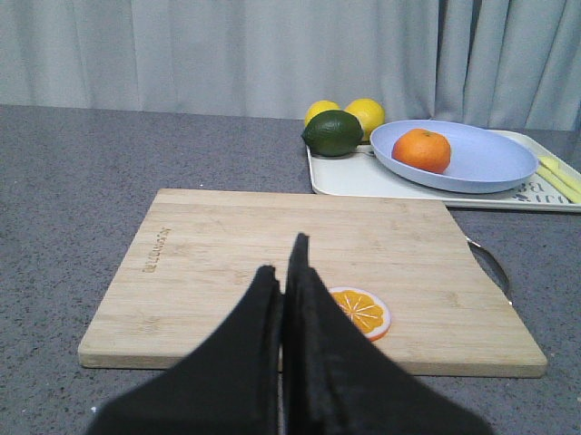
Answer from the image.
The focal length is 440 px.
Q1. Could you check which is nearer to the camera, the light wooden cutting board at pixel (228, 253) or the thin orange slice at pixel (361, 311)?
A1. the thin orange slice

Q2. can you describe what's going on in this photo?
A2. a light wooden cutting board with a round citrus slice on it sits on a dark speckled countertop, with a dark gripper reaching in from the bottom. behind it there's a white board or tray with a pale blue plate, an orange fruit, a dark green fruit and some yellow ones. a light curtain hangs across the back.

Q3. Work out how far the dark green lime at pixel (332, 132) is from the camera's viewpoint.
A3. ~62.3 cm

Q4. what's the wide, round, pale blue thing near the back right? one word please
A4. plate

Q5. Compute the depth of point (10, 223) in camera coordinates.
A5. ~46.1 cm

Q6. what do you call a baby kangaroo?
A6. a baby kangaroo is called a joey.

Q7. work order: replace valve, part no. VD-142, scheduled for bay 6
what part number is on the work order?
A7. the part number is VD-142.

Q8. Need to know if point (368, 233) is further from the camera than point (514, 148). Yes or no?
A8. no

